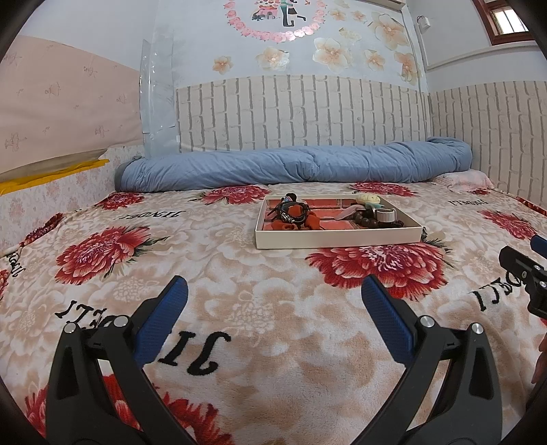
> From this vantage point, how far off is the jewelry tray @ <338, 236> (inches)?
~13.7 inches
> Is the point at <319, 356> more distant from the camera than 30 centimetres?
no
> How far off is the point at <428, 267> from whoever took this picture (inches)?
~10.8 inches
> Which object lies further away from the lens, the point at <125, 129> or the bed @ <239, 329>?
the point at <125, 129>
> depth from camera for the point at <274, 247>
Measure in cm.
~36.1 centimetres
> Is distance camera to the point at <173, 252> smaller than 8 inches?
no
